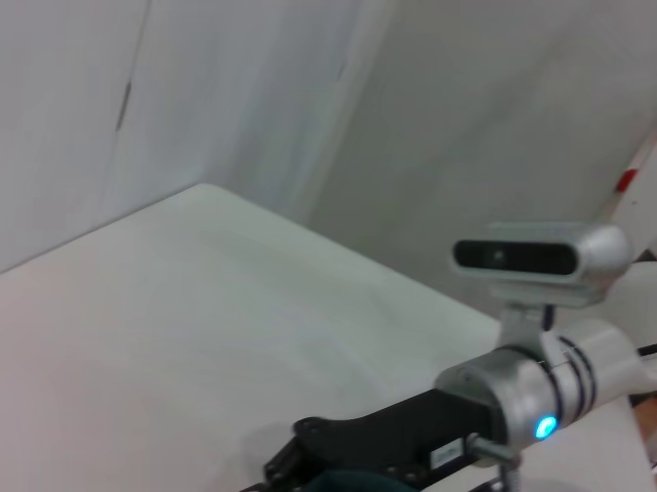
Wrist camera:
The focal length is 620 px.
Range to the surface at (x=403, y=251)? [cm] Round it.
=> The camera is 165 centimeters from the surface at (x=403, y=251).
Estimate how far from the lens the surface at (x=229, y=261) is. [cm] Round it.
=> Its depth is about 64 centimeters.
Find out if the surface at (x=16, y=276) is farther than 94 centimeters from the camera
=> No.
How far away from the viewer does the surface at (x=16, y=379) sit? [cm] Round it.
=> Depth: 40 centimeters.
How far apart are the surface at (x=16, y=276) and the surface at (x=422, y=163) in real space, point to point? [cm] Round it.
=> I'd say 119 centimeters.
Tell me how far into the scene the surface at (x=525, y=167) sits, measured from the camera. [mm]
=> Its depth is about 1527 millimeters.
